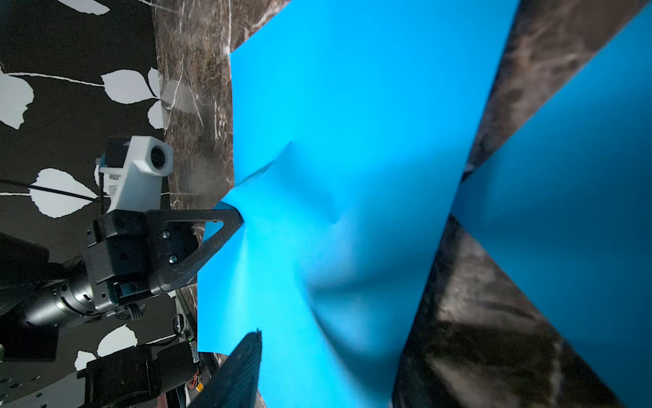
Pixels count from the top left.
Please report the left/right offset of the blue paper near (363, 81) from the gripper.
0.015 m right

how far in front of the tool tip is the blue paper near (363, 81), along the approach
~0.037 m

